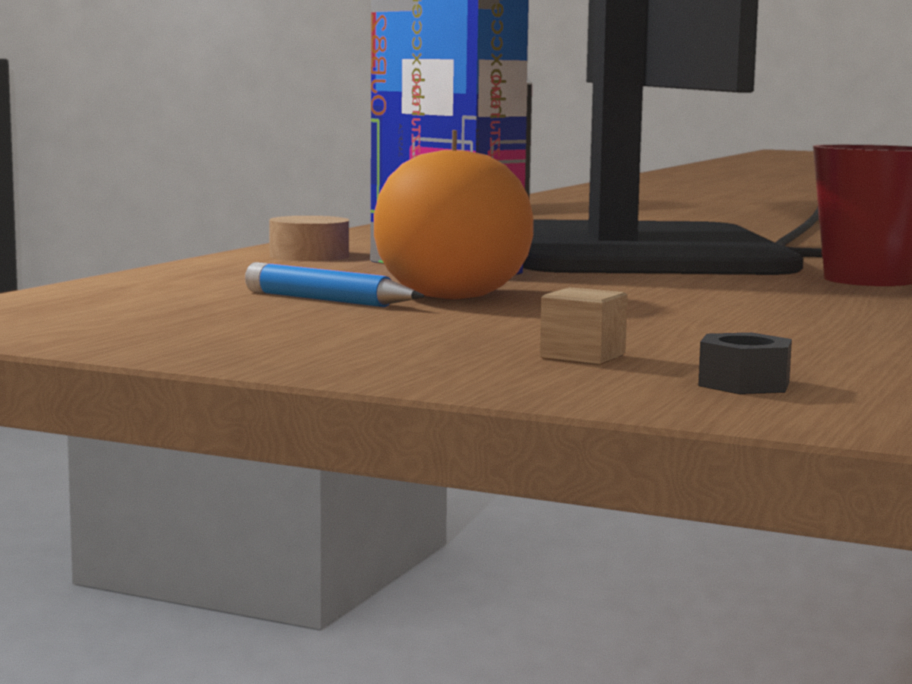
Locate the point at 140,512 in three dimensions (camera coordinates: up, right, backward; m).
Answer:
(-0.240, -0.444, -2.088)

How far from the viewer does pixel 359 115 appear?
350.1 centimetres

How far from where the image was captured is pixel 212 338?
0.636m

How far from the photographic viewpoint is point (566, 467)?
19.71 inches

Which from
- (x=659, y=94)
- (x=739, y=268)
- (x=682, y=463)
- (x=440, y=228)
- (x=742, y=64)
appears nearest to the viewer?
(x=682, y=463)

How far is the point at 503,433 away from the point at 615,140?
1.499ft

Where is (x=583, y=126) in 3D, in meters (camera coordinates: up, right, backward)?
(0.518, 0.306, -3.566)

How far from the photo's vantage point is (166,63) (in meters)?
3.429

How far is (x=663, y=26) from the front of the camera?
860 mm

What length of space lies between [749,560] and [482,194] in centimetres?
171.1

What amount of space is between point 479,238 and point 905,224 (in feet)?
0.840

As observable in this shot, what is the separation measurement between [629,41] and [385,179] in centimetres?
17.9

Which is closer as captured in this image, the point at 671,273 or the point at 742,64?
the point at 742,64

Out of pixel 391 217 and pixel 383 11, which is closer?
pixel 391 217

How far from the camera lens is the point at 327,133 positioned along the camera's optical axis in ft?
11.483

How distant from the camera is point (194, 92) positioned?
344.8 centimetres

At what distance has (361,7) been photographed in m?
3.457
